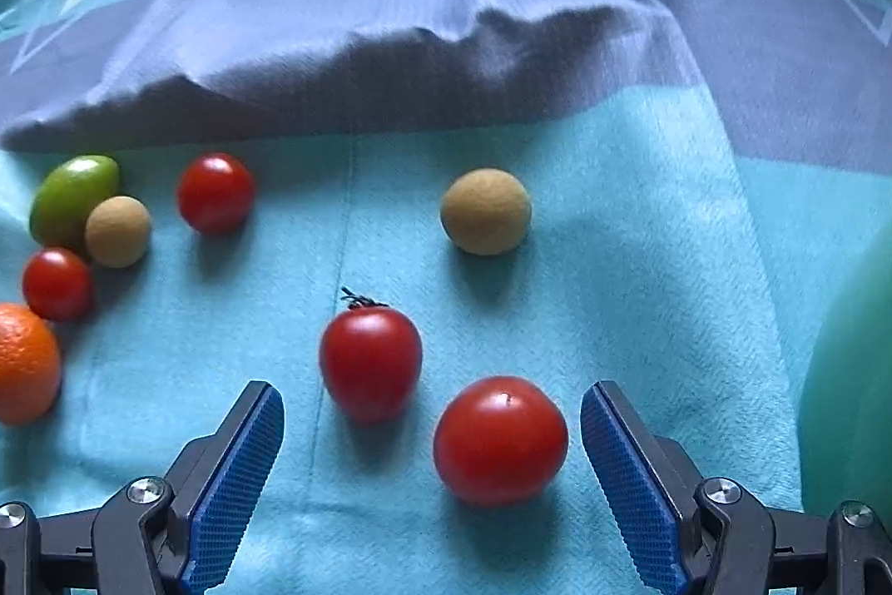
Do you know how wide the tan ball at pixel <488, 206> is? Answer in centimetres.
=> 2.7
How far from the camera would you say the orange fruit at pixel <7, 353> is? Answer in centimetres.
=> 12.1
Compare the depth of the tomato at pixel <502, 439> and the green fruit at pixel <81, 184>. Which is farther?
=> green fruit
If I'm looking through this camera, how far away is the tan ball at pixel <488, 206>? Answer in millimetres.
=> 146
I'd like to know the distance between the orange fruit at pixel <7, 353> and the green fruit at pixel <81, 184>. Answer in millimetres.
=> 71
